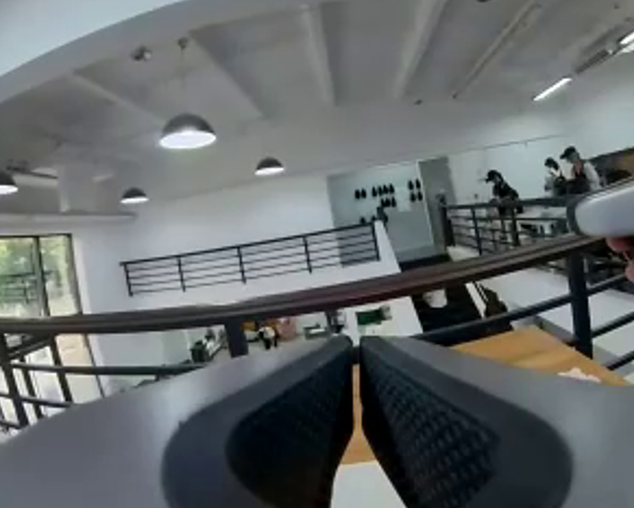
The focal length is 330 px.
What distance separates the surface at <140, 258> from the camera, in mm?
7801 mm

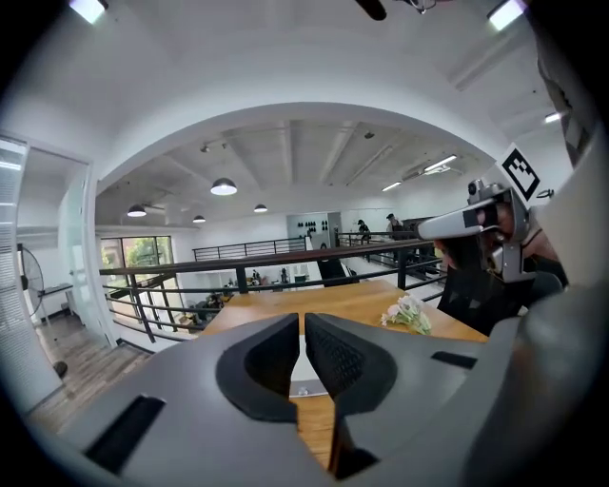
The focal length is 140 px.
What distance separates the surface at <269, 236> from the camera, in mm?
6496 mm

